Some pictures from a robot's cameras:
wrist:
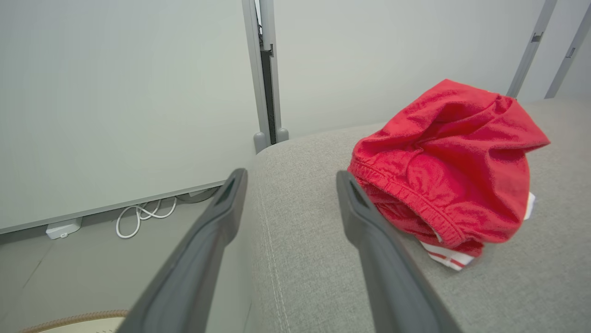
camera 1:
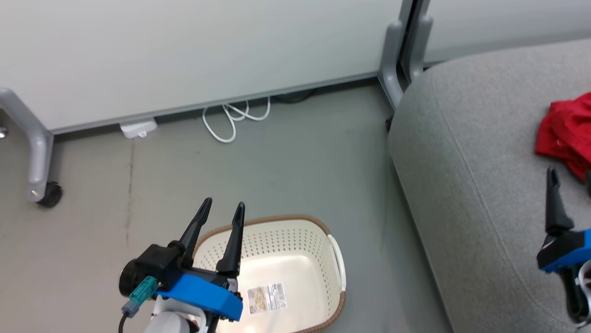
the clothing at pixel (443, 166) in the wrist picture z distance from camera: 8.9 inches.
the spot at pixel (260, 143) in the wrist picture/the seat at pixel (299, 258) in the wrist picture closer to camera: The seat at pixel (299, 258) in the wrist picture.
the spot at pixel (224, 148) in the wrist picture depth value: 29.2 inches.
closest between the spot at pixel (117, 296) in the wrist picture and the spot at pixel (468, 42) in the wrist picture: The spot at pixel (117, 296) in the wrist picture.
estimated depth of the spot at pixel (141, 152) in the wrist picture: 26.2 inches.
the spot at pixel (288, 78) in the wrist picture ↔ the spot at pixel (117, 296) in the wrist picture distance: 29.5 inches.
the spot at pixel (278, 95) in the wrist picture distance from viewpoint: 27.4 inches.
